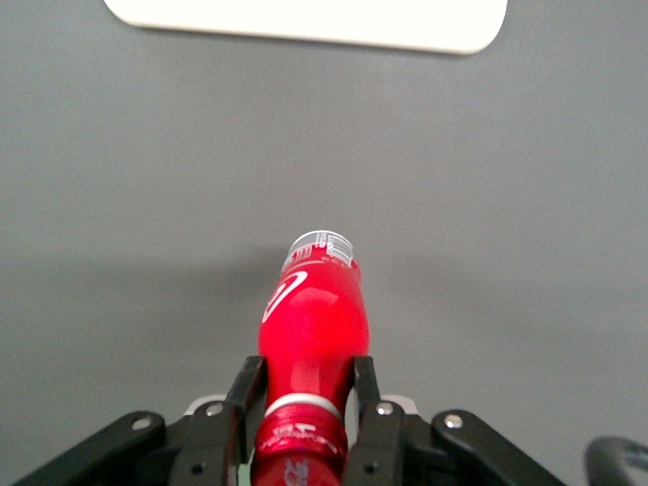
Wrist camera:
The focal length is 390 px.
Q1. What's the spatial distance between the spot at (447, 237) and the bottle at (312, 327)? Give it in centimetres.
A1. approximately 31.0 centimetres

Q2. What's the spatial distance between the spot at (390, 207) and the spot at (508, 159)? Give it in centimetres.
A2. approximately 13.5 centimetres

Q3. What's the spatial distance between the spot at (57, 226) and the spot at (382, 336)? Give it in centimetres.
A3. approximately 37.7 centimetres

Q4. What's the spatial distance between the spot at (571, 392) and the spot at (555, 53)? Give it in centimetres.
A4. approximately 40.1 centimetres

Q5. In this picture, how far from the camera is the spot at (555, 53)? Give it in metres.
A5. approximately 0.388 metres

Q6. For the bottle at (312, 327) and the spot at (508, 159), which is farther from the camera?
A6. the spot at (508, 159)

